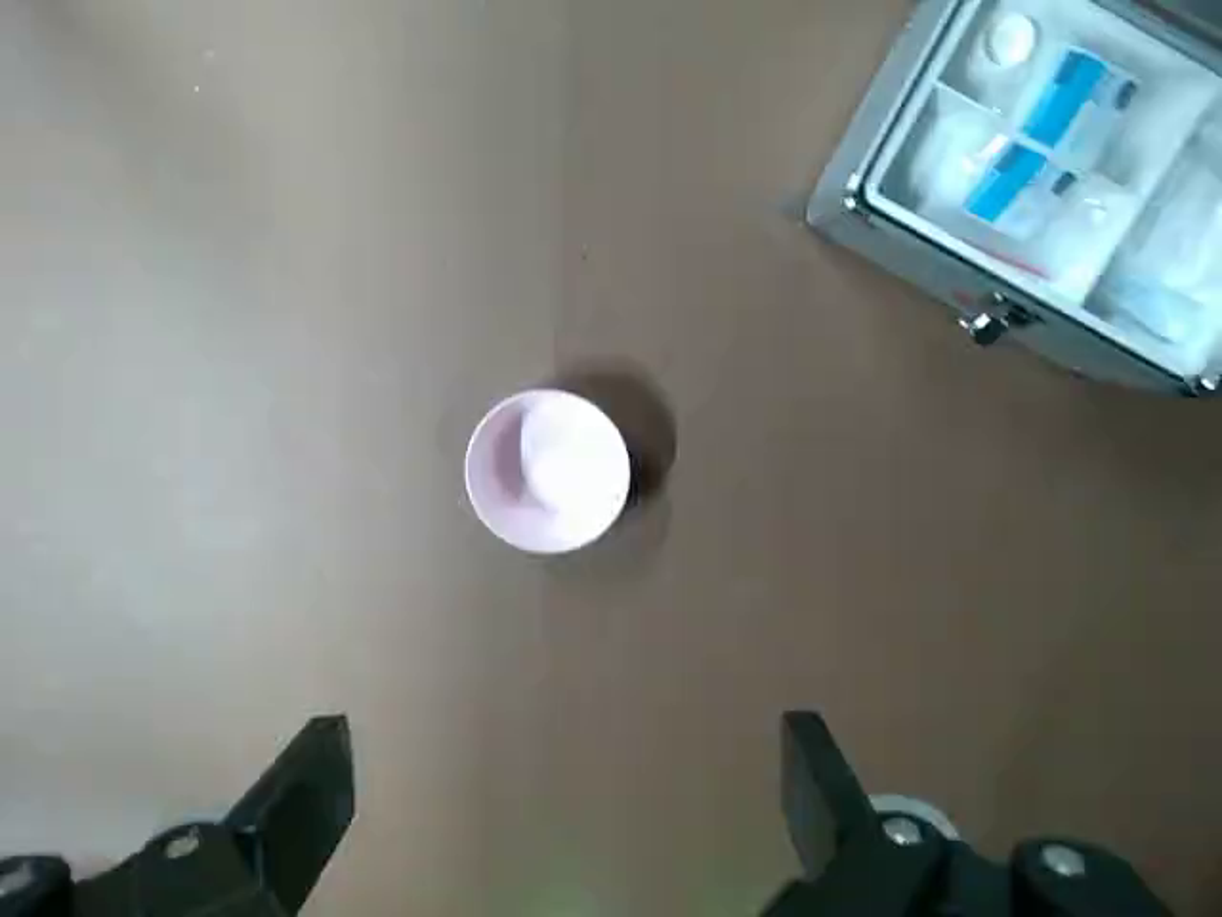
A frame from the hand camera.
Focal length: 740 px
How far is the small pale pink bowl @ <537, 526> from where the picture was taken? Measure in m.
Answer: 0.57 meters
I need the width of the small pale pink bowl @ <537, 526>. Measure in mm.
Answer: 122 millimeters
